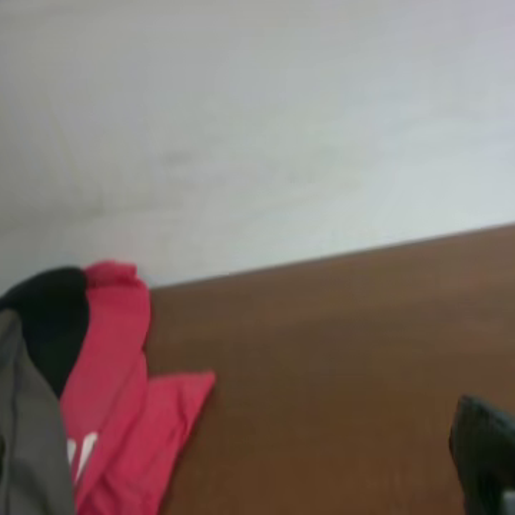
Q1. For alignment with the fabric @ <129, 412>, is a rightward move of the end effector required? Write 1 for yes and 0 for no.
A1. 0

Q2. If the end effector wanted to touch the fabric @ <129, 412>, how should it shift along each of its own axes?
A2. left: 8.7 cm, down: 22.3 cm, forward: 22.9 cm

